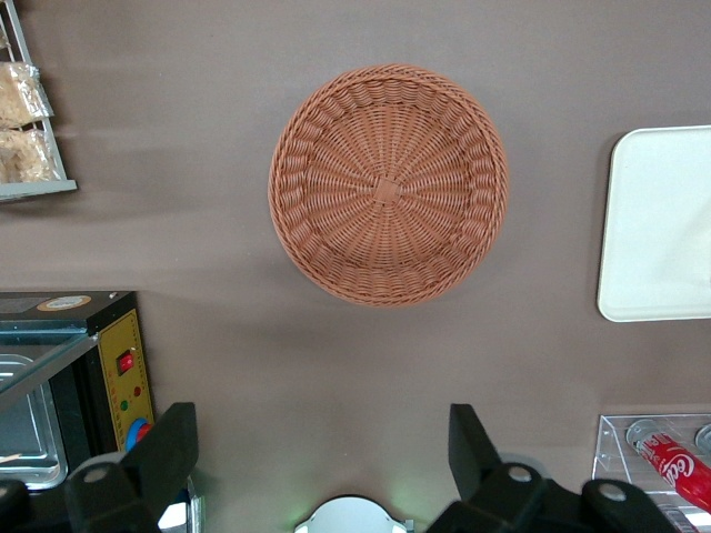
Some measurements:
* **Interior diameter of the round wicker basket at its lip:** 275 mm
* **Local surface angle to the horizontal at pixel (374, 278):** 47°
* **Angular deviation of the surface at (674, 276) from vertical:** 89°
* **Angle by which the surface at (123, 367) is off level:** 90°
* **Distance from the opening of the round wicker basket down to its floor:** 46 mm
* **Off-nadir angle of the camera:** 14°
